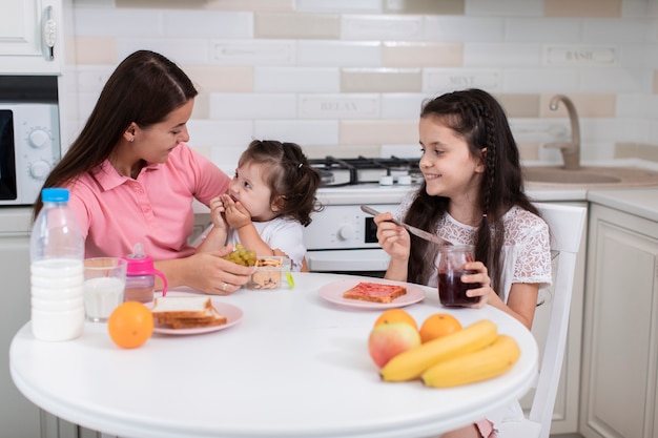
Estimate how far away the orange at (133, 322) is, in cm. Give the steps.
Edge pixels: (130, 301), (130, 349)
Actual size ≈ 7.8 cm
Apparent size = 349 − 301 = 48 px
Focal length ≈ 850 px
Depth = focal length × actual size / apparent size = 850 × 7.8 / 48 = 138.1 cm
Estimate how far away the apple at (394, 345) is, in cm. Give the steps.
Edge pixels: (370, 357), (416, 329)
Actual size ≈ 8.2 cm
Apparent size = √((416 − 370)² + (357 − 329)²) = 54 px
Depth = focal length × actual size / apparent size = 850 × 8.2 / 54 = 129.1 cm
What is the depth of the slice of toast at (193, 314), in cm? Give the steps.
Edge pixels: (153, 316), (225, 316)
Actual size ≈ 12.6 cm
Apparent size = 225 − 153 = 72 px
Depth = focal length × actual size / apparent size = 850 × 12.6 / 72 = 148.8 cm
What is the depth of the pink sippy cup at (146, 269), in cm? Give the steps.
Edge pixels: (140, 243), (140, 302)
Actual size ≈ 11.6 cm
Apparent size = 302 − 243 = 59 px
Depth = focal length × actual size / apparent size = 850 × 11.6 / 59 = 167.1 cm
